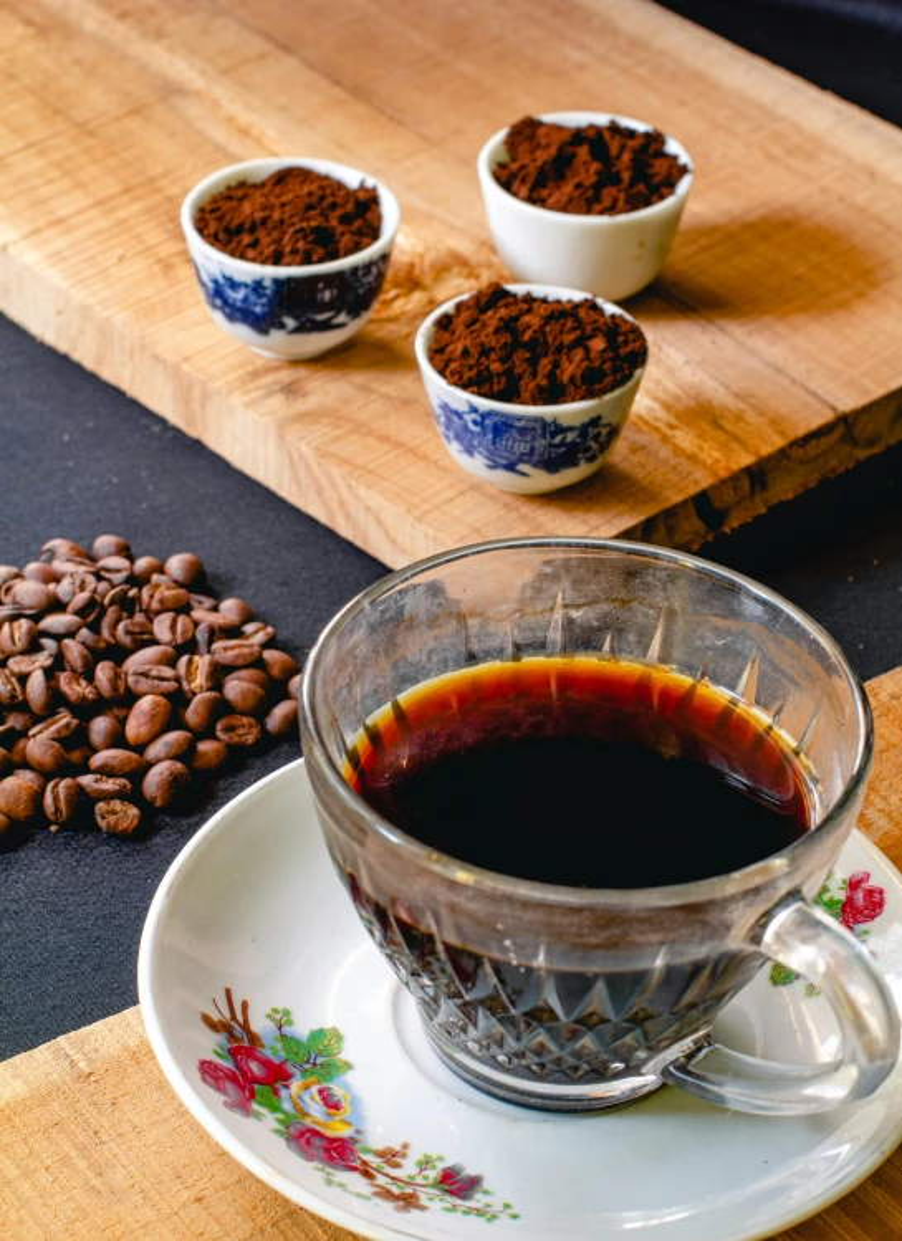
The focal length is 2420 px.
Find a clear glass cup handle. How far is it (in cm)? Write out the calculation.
Position in the image: (849, 1006)
Endpoints: (737, 1109), (866, 950)
Size in pixels = sqrt((866 - 737)^2 + (1109 - 950)^2) = 205 px
True size: about 2.8 cm
Distance from the camera = focal length * true size / size in pixels = 2420 * 2.8 / 205 = 33.1 cm
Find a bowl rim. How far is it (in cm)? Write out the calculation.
Position in the image: (507, 404)
Endpoints: (414, 348), (646, 358)
Size in pixels = sqrt((646 - 414)^2 + (358 - 348)^2) = 232 px
True size: about 5.5 cm
Distance from the camera = focal length * true size / size in pixels = 2420 * 5.5 / 232 = 57.4 cm
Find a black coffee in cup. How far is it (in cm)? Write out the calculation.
Position in the image: (583, 773)
Endpoints: (355, 753), (808, 793)
Size in pixels = sqrt((808 - 355)^2 + (793 - 753)^2) = 455 px
True size: about 7.0 cm
Distance from the camera = focal length * true size / size in pixels = 2420 * 7.0 / 455 = 37.2 cm
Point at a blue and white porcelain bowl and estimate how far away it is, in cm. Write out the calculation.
Position in the image: (525, 427)
Endpoints: (426, 391), (613, 442)
Size in pixels = sqrt((613 - 426)^2 + (442 - 391)^2) = 194 px
True size: about 4.5 cm
Distance from the camera = focal length * true size / size in pixels = 2420 * 4.5 / 194 = 56.1 cm
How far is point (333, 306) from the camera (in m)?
0.608
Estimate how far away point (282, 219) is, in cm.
62.0
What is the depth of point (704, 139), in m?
0.718
